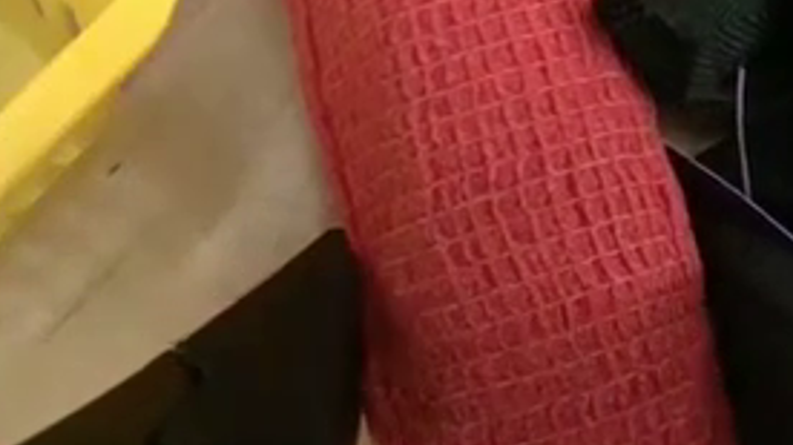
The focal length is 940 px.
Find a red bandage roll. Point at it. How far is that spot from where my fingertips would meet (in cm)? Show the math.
Where the fingertips would meet: at (554, 285), depth ≈ 10.9 cm
Red bandage roll: at (544, 409), depth ≈ 8.7 cm
Ahead = object depth - fingertip depth = 8.7 - 10.9 = -2.2 cm
Right of the fingertips ≈ -0.3 cm
Down from the fingertips ≈ 0.8 cm
Total distance = √(ahead² + right² + down²) = √((-2.2)² + (-0.3)² + 0.8²) = 2.4 cm
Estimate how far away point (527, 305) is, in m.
0.088
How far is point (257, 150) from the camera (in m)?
0.130
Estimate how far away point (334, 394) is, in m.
0.086
